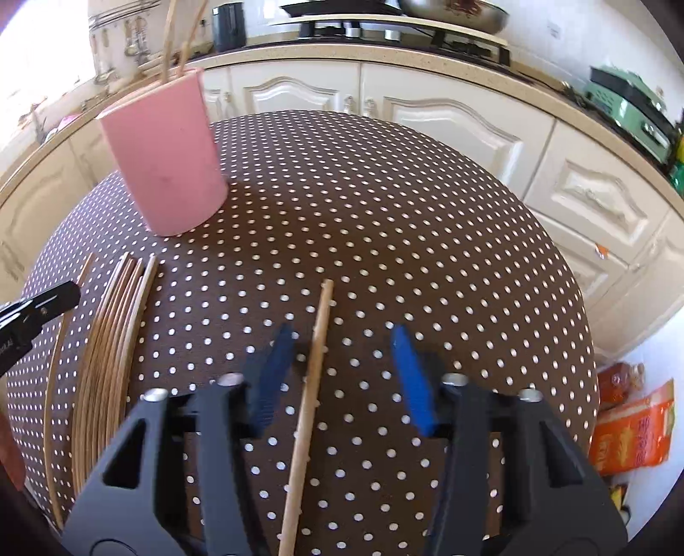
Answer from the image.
- Compare the spot at (471, 252) with the spot at (422, 331): which one is closer to the camera?
= spot at (422, 331)
- Range to the spot at (313, 484) in centimeters?
= 8.3
- What distance is there between the spot at (179, 380) and the spot at (422, 331) in centimeters?
= 13.2
